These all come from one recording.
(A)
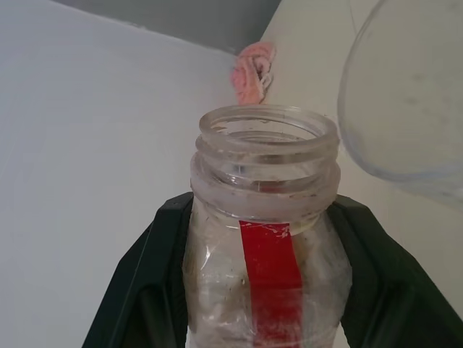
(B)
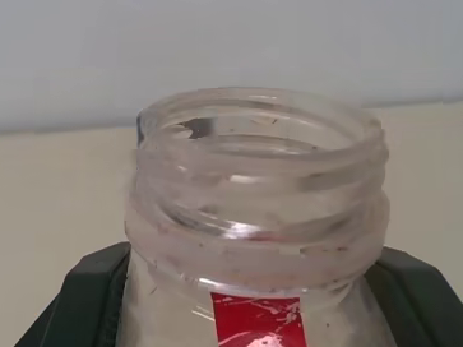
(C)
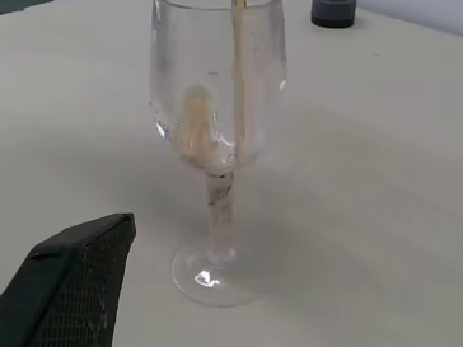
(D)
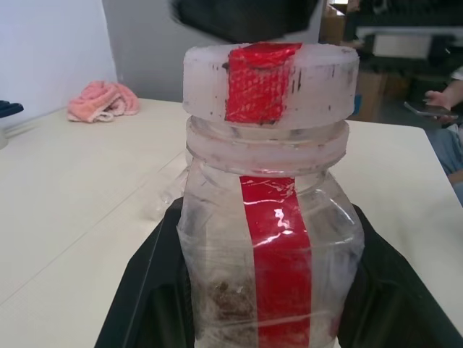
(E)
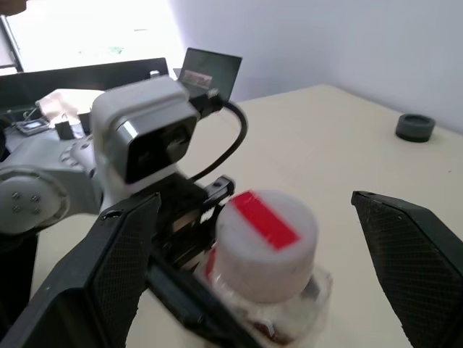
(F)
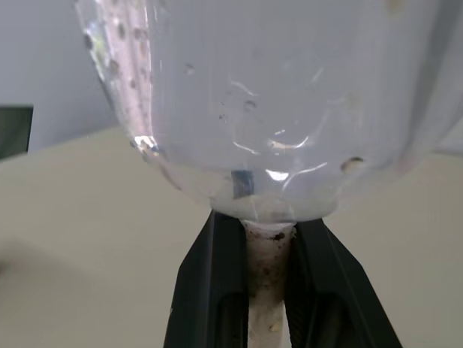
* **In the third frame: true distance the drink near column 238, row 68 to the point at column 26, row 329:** 0.172 metres
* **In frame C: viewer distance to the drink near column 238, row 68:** 0.219 metres
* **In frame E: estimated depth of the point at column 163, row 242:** 0.155 metres
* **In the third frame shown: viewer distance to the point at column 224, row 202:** 0.290 metres
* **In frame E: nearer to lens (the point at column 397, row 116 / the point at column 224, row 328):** the point at column 224, row 328
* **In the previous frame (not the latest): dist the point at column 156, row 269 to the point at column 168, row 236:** 0.026 metres
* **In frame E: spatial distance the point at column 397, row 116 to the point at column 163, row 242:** 0.688 metres
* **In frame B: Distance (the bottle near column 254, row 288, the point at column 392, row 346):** 0.021 metres
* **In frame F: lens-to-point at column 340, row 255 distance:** 0.067 metres
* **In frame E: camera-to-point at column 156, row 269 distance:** 0.135 metres
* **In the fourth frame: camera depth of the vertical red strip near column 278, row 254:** 0.057 metres
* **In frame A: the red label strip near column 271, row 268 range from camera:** 0.062 metres
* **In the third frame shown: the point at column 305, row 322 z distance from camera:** 0.285 metres
